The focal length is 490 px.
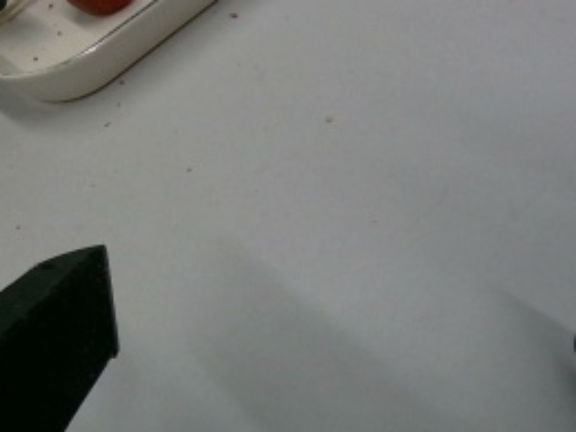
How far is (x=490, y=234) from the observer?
0.12 meters

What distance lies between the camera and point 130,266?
5.34 inches

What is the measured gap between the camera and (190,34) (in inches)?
7.48

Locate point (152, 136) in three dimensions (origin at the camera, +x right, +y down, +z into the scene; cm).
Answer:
(-4.5, -2.6, 16.2)

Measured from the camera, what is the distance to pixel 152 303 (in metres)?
0.13

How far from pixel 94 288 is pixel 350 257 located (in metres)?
0.06

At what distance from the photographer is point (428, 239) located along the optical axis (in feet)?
0.40

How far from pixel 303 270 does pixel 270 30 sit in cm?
10.2

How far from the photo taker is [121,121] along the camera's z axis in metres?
0.17

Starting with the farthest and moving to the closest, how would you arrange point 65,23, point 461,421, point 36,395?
1. point 65,23
2. point 461,421
3. point 36,395

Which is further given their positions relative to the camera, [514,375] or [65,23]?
[65,23]

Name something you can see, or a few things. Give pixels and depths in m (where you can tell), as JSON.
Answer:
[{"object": "skewer", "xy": [5, 12]}, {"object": "tray", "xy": [85, 65], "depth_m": 0.166}]

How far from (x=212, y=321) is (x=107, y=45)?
0.343 ft

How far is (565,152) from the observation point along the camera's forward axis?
12.9 centimetres

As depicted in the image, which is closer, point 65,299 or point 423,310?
point 65,299

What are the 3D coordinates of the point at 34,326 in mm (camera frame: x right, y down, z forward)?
(-35, 15, 67)

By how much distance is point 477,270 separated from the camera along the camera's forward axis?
4.57 inches

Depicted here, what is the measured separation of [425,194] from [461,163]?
0.57 inches
